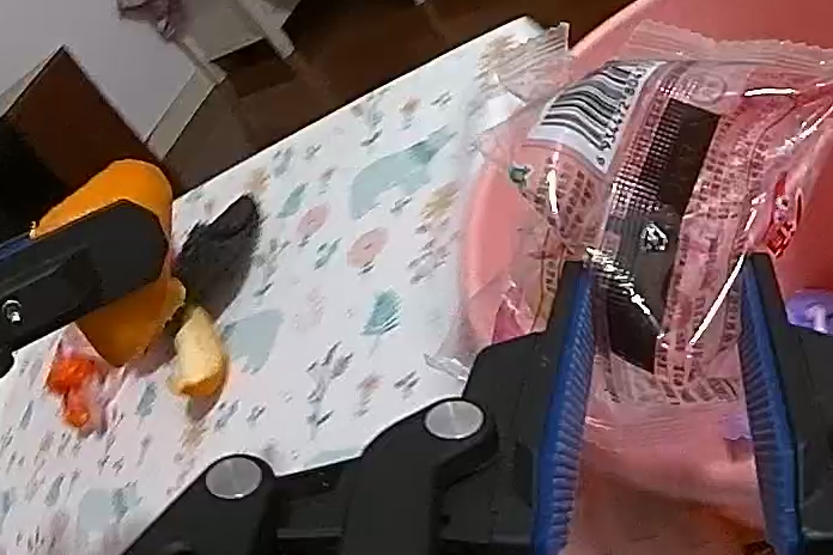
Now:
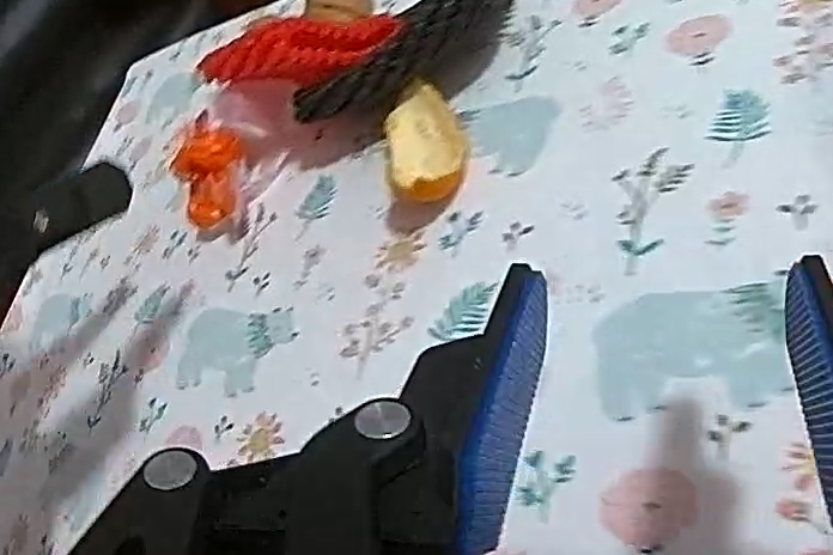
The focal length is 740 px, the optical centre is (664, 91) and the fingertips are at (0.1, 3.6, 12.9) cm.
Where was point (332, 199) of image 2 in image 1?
[154, 399]
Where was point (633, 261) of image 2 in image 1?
[314, 430]
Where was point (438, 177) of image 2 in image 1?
[201, 380]
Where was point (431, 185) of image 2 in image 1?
[199, 386]
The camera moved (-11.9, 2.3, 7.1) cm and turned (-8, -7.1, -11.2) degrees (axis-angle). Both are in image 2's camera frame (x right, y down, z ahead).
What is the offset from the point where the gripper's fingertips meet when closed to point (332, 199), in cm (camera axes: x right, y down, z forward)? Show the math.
Match in image 1: (154, 399)
Lens distortion: too large to triangulate
Estimated depth ≈ 27.6 cm
Right of the camera ≈ -13.5 cm
Down from the camera ≈ 4.4 cm
Offset = (right, down, depth) - fingertips = (-13.5, 4.4, 27.6) - (0.1, 3.6, 12.9) = (-13.6, 0.8, 14.7) cm
Would the fingertips close on that exact spot? no
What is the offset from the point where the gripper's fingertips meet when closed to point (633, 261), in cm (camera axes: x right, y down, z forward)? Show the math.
Match in image 1: (314, 430)
Lens distortion: too large to triangulate
Estimated depth ≈ 21.1 cm
Right of the camera = (x - centre x) * depth / focal length = (633 - 664) * 21.1 / 740 = -0.9 cm
Down from the camera = (y - centre y) * depth / focal length = (261 - 91) * 21.1 / 740 = 4.8 cm
Offset = (right, down, depth) - fingertips = (-0.9, 4.8, 21.1) - (0.1, 3.6, 12.9) = (-1.0, 1.2, 8.2) cm
Would the fingertips close on that exact spot? no
